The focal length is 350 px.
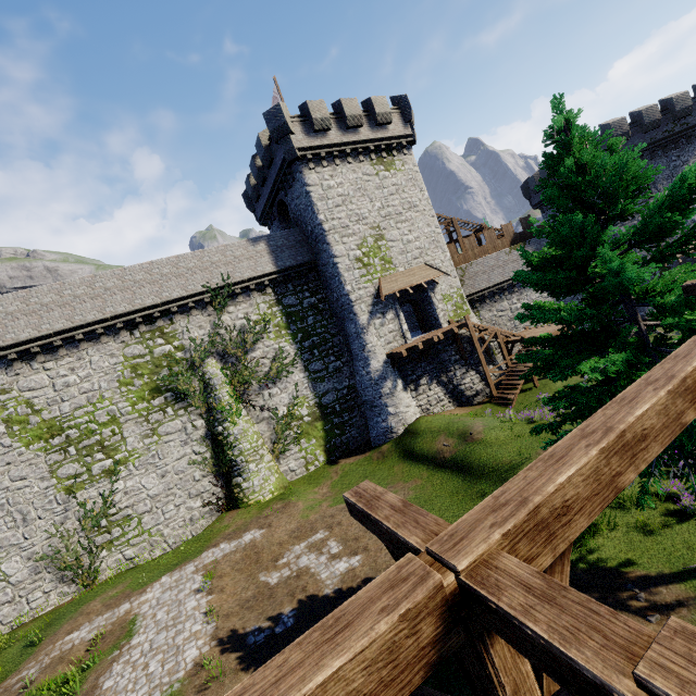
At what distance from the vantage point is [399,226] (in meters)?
25.5

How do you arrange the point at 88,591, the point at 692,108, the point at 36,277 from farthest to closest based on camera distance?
the point at 36,277
the point at 692,108
the point at 88,591

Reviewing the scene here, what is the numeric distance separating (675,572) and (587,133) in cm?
1039

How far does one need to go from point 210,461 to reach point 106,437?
5777 millimetres

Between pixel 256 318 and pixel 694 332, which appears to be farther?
pixel 256 318

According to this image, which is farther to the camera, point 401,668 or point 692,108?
point 692,108

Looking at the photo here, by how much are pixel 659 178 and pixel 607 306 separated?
33712 millimetres

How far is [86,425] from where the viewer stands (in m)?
19.2

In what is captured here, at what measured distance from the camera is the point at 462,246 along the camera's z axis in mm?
31344

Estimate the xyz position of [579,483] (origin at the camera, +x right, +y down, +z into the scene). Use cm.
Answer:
(130, 76, 195)

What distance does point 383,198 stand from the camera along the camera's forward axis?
25125 millimetres

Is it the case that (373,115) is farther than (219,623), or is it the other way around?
(373,115)

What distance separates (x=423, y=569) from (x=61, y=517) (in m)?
24.1

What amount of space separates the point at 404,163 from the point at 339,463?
2243 centimetres

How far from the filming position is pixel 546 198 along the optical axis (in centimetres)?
802

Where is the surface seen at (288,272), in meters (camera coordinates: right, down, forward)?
(-4.14, -5.28, 24.33)

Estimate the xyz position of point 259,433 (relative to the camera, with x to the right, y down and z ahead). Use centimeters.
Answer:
(-579, 557, 2272)

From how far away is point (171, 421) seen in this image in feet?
68.4

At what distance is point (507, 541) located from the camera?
1.70m

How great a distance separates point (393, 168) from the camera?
84.5ft

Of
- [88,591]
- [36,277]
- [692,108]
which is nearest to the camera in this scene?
[88,591]

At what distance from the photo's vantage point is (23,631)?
629 inches

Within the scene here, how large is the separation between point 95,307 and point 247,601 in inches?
668
